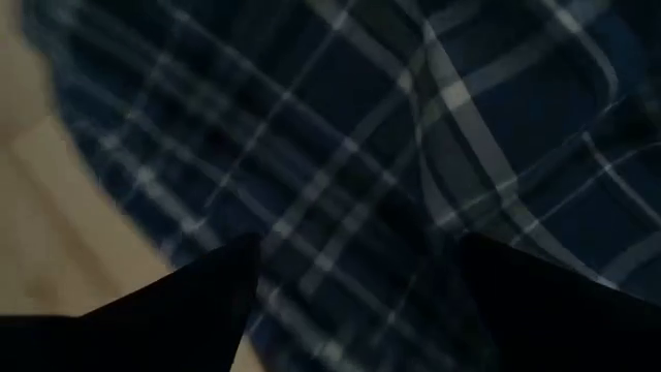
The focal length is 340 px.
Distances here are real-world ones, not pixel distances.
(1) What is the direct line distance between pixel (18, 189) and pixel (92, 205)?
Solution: 1.9 in
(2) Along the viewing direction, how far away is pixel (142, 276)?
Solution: 8.5 in
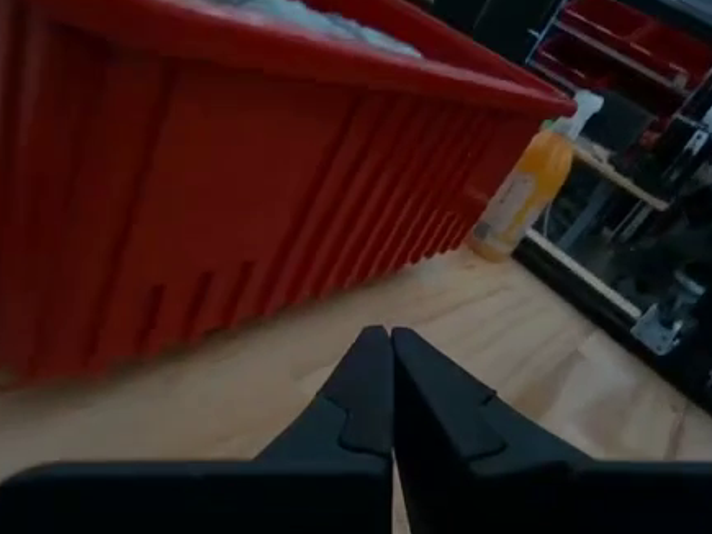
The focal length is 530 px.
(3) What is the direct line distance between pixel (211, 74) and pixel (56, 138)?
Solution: 2.5 in
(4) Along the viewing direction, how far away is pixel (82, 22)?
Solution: 6.4 in
